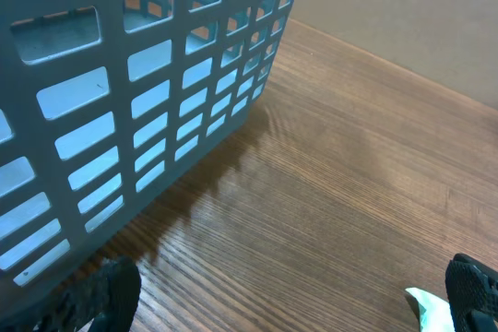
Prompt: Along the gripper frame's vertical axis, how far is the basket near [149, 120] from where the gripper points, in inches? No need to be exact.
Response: up 1 inch

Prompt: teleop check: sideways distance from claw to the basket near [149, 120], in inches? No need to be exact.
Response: left 3 inches

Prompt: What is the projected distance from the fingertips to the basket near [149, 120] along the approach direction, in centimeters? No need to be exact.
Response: 8 centimeters

